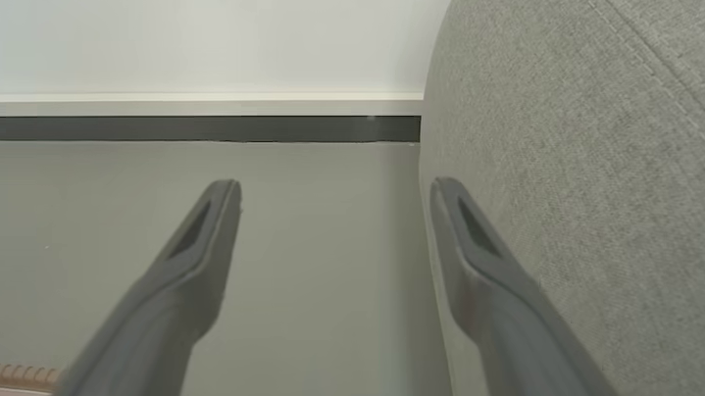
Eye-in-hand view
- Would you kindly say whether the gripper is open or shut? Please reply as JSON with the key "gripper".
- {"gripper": "open"}
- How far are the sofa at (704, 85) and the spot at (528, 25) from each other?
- 7.9cm
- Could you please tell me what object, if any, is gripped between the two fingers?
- Nothing
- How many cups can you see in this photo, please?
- None, no cups are visible
